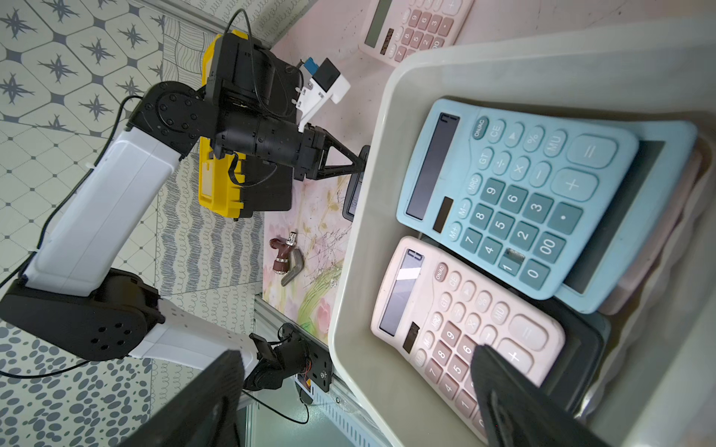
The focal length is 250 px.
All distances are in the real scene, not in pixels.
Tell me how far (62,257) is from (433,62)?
0.395 m

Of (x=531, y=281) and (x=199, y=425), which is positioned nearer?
(x=199, y=425)

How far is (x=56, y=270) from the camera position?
0.258 meters

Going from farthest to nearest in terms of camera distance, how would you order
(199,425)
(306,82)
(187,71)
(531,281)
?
(187,71) → (306,82) → (531,281) → (199,425)

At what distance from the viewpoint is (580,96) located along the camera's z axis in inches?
6.35

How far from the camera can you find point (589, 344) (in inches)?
6.50

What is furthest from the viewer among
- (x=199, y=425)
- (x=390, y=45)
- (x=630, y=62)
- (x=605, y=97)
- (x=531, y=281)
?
(x=390, y=45)

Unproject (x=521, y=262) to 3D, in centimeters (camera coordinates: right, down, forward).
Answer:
(12.9, 3.2, 19.4)

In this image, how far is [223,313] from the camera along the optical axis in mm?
746

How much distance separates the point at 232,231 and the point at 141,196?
492 millimetres

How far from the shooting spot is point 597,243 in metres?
0.164

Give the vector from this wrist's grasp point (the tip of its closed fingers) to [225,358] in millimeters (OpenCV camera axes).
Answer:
(-45, -6, -9)

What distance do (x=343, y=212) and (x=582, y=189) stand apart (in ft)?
1.164

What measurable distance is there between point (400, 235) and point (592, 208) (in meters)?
0.162

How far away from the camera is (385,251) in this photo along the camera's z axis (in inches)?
10.98

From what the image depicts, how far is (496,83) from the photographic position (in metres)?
0.184

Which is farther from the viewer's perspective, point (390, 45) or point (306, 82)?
point (390, 45)

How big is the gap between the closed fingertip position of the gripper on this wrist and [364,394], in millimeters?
188

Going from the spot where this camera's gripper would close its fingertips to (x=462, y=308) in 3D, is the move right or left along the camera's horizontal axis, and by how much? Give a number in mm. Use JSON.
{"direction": "right", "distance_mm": 96}

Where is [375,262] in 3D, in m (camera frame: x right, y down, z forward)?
(0.023, 0.045, 0.275)

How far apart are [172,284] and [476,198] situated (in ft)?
2.467

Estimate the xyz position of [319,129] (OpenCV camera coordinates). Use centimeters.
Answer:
(-4.9, -11.3, 34.4)

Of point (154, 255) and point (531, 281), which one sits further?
point (154, 255)

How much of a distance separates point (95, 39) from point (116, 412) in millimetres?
800

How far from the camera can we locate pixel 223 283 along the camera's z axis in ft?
2.440

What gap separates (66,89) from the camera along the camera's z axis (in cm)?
52.2

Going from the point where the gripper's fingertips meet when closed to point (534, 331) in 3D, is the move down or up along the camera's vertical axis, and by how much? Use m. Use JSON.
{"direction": "down", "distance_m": 0.027}
